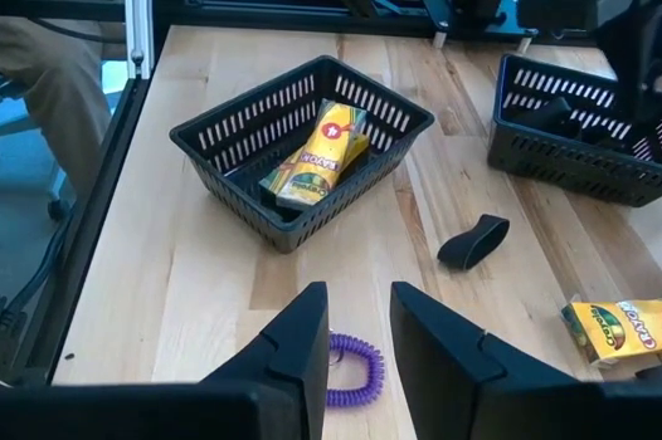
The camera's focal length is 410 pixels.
What is the vector from the point where the gripper's fingertips close together to the yellow crayon packet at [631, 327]? Camera axes: x right, y down, z forward. Unit: centimeters. Answer: (17.4, 4.4, 13.7)
